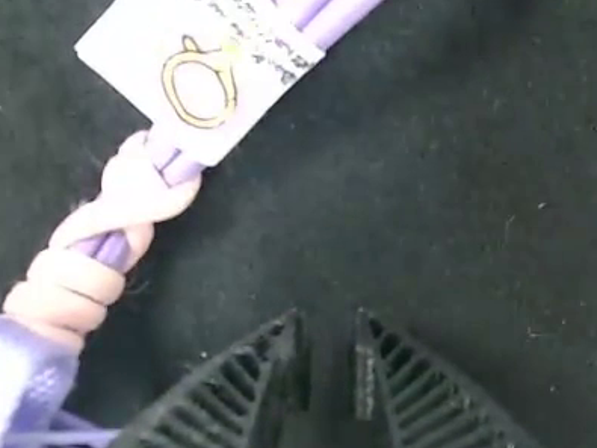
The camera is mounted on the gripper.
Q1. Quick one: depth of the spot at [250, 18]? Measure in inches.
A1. Roughly 4.5 inches

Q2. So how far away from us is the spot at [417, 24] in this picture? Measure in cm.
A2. Roughly 14.2 centimeters

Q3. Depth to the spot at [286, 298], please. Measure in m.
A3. Roughly 0.140 meters

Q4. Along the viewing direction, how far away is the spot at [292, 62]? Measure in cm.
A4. Roughly 11.7 centimeters

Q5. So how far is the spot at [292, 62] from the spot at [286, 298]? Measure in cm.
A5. Roughly 4.8 centimeters

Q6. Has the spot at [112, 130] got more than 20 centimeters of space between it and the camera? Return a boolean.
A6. False

